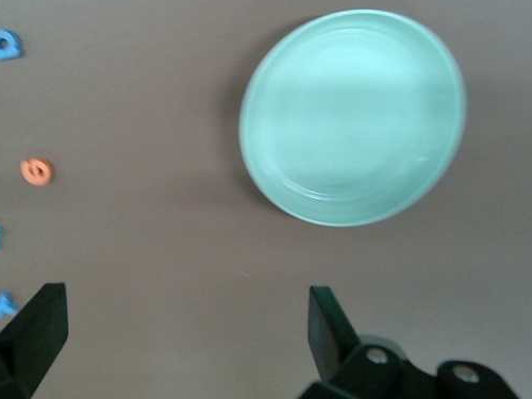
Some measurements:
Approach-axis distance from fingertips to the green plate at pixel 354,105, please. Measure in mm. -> About 224 mm
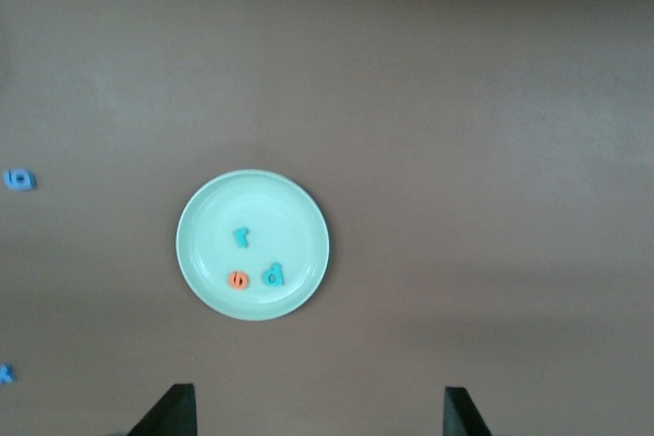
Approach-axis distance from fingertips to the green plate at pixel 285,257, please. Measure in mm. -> About 413 mm
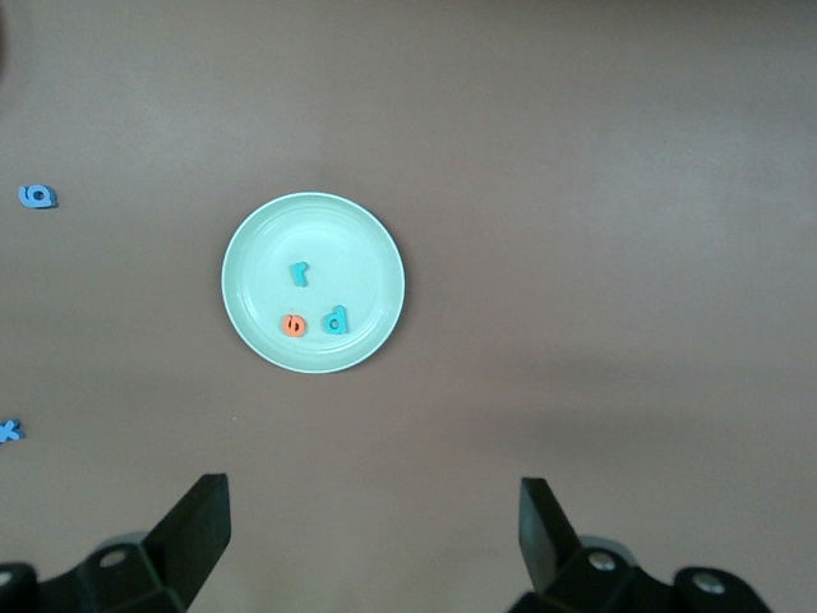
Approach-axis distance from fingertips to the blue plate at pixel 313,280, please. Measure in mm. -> About 403 mm
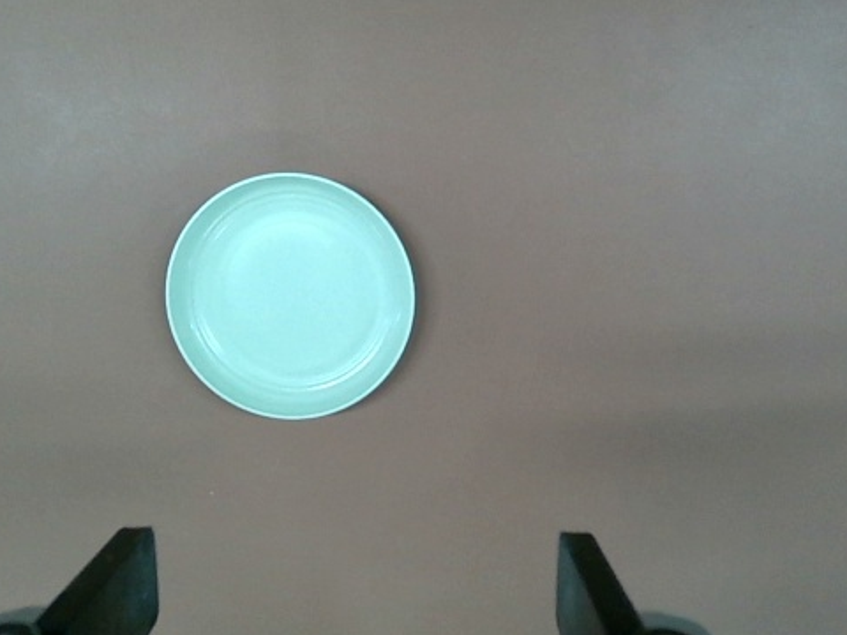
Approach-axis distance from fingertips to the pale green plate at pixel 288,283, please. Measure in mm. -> About 405 mm
